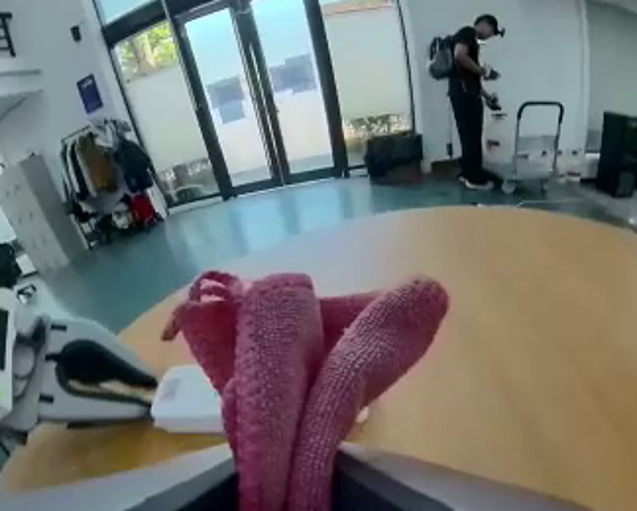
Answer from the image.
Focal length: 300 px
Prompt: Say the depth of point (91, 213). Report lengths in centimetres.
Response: 296.4 cm

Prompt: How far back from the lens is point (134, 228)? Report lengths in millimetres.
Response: 3210 mm

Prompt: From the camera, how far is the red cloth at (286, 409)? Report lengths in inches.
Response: 2.9 in

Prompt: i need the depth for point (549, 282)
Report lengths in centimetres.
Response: 30.1 cm

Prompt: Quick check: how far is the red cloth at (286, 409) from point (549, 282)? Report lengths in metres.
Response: 0.355 m

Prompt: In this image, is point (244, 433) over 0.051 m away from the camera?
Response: yes

